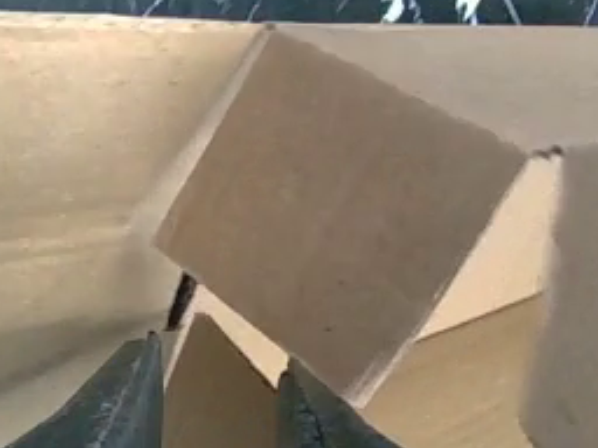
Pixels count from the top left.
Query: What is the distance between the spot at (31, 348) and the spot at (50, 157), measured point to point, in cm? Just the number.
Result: 3.7
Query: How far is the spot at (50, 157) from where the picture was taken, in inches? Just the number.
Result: 4.9
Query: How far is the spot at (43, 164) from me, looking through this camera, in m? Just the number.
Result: 0.125
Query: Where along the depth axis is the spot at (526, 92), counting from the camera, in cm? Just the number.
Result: 14.3
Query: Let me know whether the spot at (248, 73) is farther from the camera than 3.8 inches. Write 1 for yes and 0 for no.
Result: 1
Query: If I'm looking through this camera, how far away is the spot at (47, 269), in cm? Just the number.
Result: 13.7
